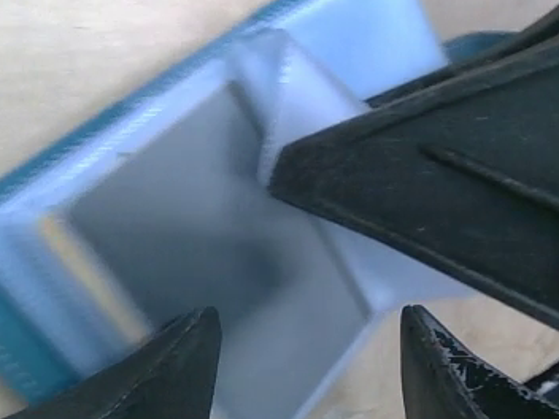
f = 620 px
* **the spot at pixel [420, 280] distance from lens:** 195 millimetres.
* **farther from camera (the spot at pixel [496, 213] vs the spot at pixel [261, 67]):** The spot at pixel [261, 67].
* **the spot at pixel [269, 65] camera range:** 158 millimetres.
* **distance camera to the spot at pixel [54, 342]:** 142 millimetres.
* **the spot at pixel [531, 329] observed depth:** 262 millimetres.
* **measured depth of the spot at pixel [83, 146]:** 143 millimetres.
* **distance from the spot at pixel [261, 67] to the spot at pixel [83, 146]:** 47 millimetres.
